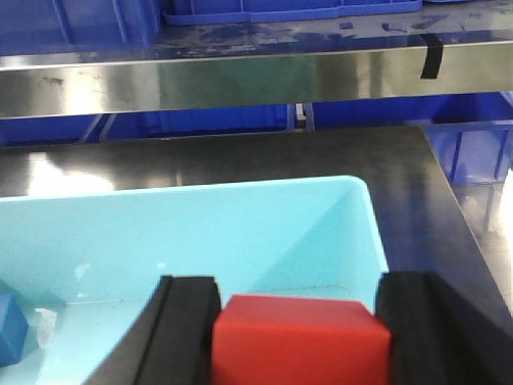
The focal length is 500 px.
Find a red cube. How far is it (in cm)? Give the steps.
Position in the image: (301, 365)
Edges: (212, 363), (388, 363)
Apparent size = 388 - 212 = 176 px
Real size ≈ 3.2 cm
Depth = focal length · real size / apparent size = 500 · 3.2 / 176 = 9.1 cm
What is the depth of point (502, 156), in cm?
112.9
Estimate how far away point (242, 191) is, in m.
0.352
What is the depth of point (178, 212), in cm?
35.9
